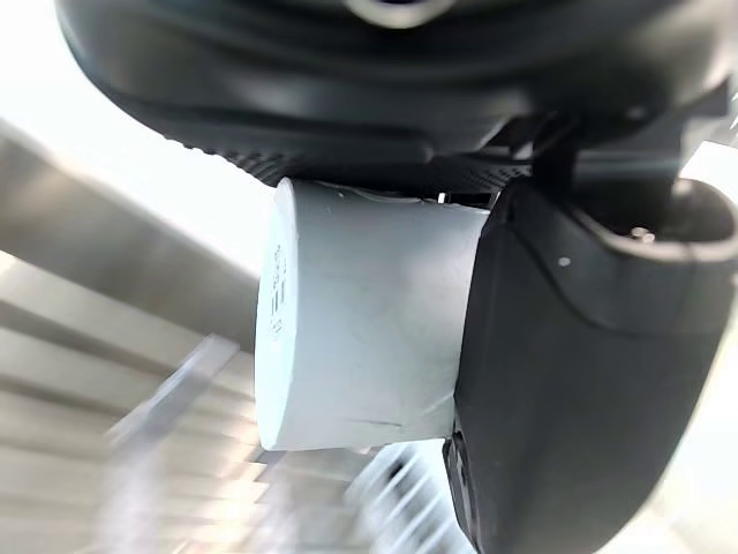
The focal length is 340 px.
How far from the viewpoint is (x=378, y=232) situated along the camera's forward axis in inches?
3.04

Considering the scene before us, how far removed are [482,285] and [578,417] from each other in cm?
2.5

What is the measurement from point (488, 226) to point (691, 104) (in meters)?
0.029

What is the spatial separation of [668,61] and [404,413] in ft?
0.236

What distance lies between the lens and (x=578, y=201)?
4.9 centimetres

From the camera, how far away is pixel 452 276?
0.256 ft

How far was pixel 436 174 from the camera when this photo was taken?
2.78 inches

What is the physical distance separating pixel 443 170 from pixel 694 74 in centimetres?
3.8

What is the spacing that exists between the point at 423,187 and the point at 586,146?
0.129 feet

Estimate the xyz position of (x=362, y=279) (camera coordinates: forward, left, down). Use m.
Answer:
(0.073, 0.005, -0.003)

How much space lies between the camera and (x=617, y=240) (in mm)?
42

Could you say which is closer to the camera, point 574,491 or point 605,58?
point 605,58

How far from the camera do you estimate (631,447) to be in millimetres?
54

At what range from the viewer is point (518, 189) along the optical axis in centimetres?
5.1

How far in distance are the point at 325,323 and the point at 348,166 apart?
1.25 inches

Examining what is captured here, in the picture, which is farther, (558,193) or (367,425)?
(367,425)

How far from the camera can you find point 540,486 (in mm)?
60

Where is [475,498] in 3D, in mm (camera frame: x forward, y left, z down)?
(71, -19, 43)

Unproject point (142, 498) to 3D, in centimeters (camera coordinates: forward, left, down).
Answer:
(18.7, 13.4, 11.4)

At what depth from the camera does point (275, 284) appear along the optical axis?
0.085 meters

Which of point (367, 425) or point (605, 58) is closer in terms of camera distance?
point (605, 58)
